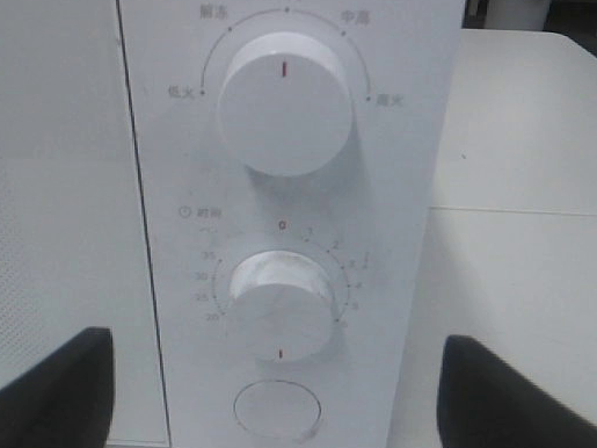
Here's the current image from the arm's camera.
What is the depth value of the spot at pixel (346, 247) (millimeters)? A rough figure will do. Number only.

199

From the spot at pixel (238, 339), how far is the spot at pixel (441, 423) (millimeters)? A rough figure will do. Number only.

93

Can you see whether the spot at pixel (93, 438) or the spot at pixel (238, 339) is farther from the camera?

spot at pixel (238, 339)

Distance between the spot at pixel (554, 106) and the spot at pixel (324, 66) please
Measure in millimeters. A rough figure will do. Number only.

625

